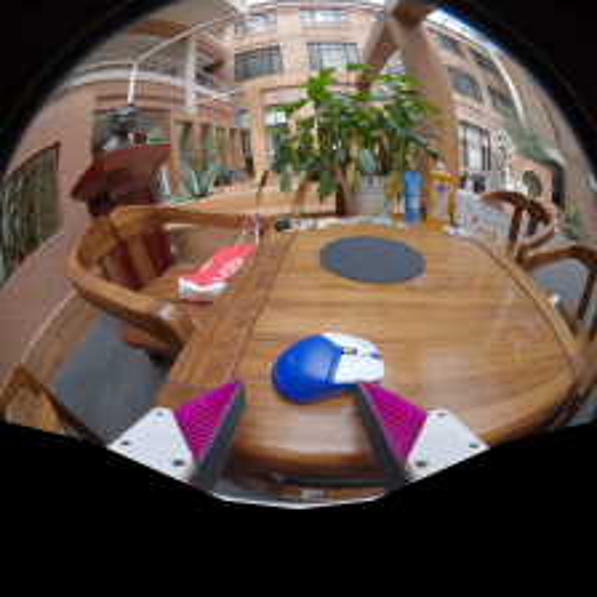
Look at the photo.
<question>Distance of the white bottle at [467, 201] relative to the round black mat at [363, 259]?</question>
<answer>46.3 centimetres.</answer>
